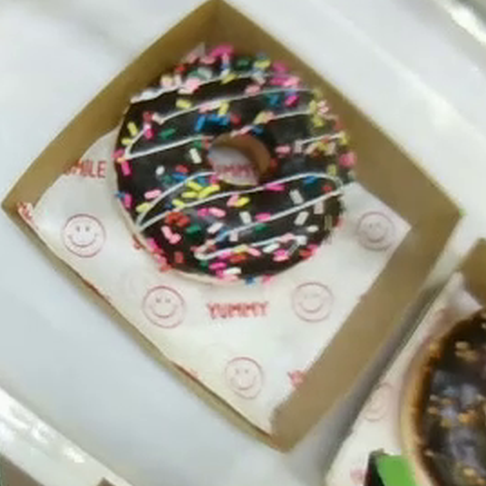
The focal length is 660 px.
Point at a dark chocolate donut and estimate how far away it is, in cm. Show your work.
Location: (207, 227)
Opposite edges: (178, 65), (286, 269)
Span in the image = √((286 - 178)² + (269 - 65)²) = 231 px
Actual span ≈ 8.8 cm
Depth = focal length × actual span / span in the image = 660 × 8.8 / 231 = 25.1 cm
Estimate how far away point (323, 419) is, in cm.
26.6
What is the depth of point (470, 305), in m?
0.27
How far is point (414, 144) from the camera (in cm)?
29.2
